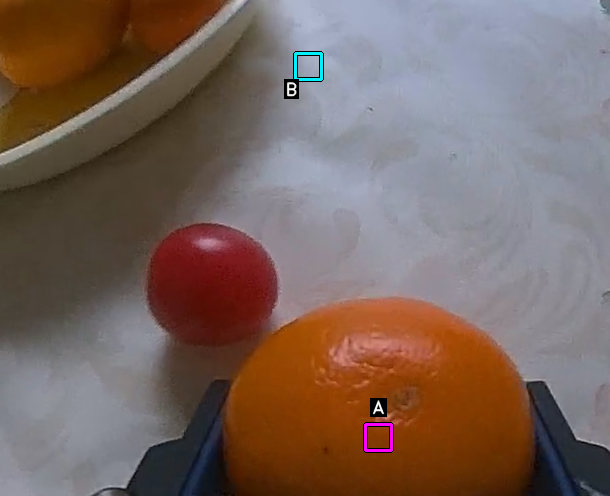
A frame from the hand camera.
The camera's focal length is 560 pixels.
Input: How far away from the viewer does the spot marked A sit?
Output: 8.2 centimeters.
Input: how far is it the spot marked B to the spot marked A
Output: 14.6 centimeters.
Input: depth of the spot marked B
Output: 19.3 centimeters.
